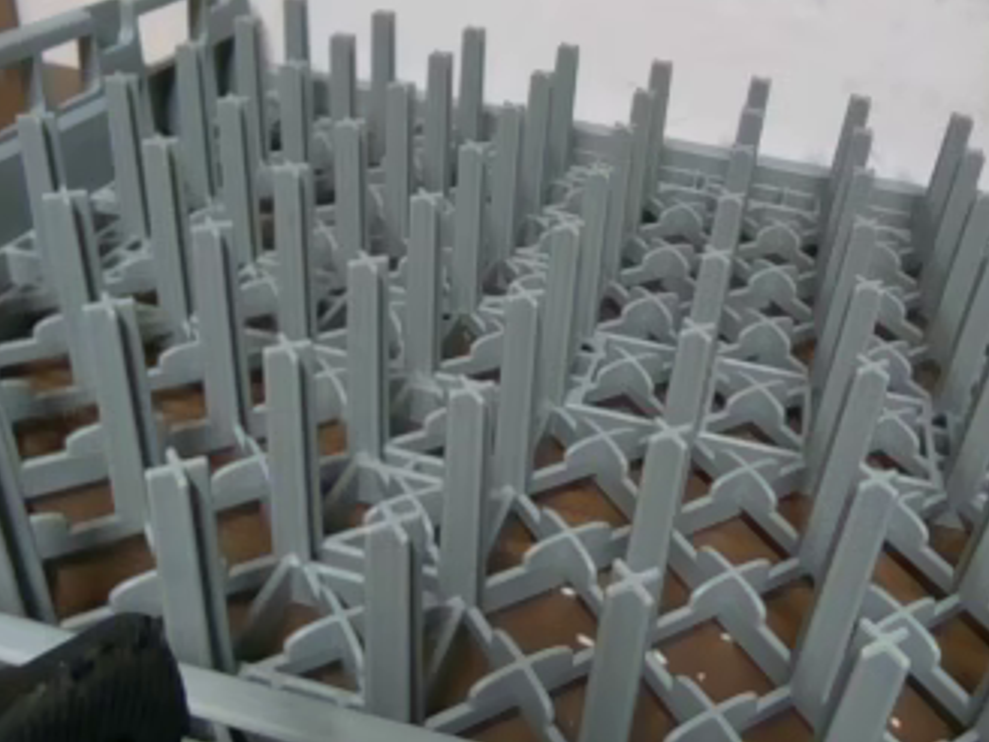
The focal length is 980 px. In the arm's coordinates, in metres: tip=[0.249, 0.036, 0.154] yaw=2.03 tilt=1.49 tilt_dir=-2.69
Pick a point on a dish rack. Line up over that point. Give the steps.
Dish rack: pixel (619, 456)
Where the gripper would land: below the picture
Offset right in the picture ≈ 0.024 m
Offset up in the picture ≈ 0.213 m
Picture right, in the arm's axes = (cos(yaw), sin(yaw)) = (cos(2.03), sin(2.03)) = (-0.443, 0.896)
Picture up, in the arm's axes = (-sin(yaw), cos(yaw)) = (-0.896, -0.443)
Move = offset right * picture right + offset up * picture up = 0.024 * (-0.443, 0.896) + 0.213 * (-0.896, -0.443) = (-0.201, -0.073) m
Target = tip + move = (0.249, 0.036) + (-0.201, -0.073) = (0.048, -0.037) m
Distance to move = sqrt((-0.201)^2 + (-0.073)^2) = 0.214 m
Lined up before the move (within 0.02 m)? 0.214 >= 0.02, so no
